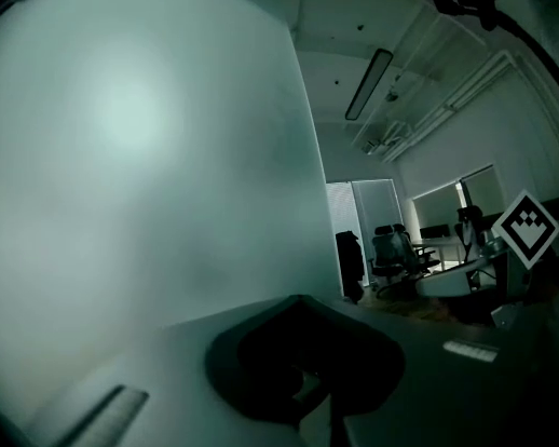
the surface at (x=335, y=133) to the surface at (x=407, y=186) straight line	2.2 metres.
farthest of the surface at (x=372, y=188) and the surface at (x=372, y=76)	The surface at (x=372, y=188).
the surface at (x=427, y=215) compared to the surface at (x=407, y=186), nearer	The surface at (x=427, y=215).
